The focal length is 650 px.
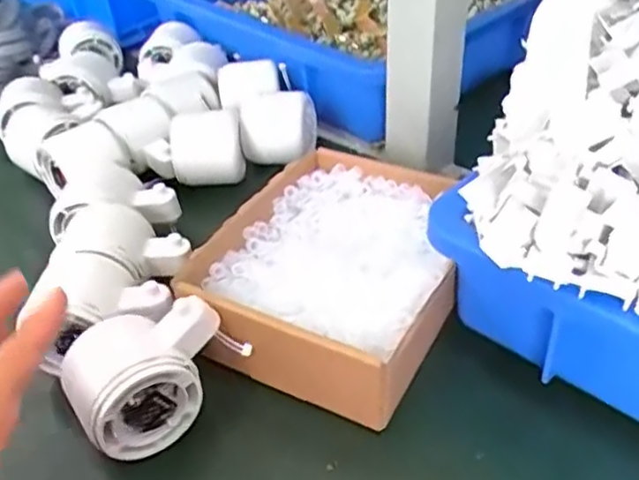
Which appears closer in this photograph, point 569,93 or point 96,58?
point 569,93

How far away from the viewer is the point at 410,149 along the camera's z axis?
0.505 metres

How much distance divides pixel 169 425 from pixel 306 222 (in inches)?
6.33

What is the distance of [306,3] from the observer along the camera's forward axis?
2.390 feet

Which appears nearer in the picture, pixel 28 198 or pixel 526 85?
pixel 526 85

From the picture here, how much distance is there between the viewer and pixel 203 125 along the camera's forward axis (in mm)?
527

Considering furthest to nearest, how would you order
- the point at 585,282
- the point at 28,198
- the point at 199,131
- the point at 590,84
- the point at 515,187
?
1. the point at 28,198
2. the point at 199,131
3. the point at 590,84
4. the point at 515,187
5. the point at 585,282

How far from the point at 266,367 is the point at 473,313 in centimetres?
11.9

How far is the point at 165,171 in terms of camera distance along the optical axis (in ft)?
1.706

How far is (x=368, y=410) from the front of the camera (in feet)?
1.087

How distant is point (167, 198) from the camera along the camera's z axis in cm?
45.7

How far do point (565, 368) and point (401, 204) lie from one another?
0.504 ft

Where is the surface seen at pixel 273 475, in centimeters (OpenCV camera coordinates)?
(-2.3, 11.8, 32.8)

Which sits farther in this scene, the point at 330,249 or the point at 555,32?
the point at 330,249

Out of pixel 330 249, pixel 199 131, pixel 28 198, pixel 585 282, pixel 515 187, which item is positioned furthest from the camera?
pixel 28 198

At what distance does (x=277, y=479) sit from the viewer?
0.325m

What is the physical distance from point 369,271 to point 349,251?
0.095 ft

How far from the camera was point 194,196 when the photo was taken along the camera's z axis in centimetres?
52.4

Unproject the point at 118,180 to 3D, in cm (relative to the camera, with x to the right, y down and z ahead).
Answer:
(-14.5, -4.3, 47.3)

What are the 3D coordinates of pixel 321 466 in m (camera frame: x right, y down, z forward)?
(0.001, 0.114, 0.330)

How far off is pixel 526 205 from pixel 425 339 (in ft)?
0.338

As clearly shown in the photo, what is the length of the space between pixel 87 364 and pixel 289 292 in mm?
114

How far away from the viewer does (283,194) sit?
17.35 inches
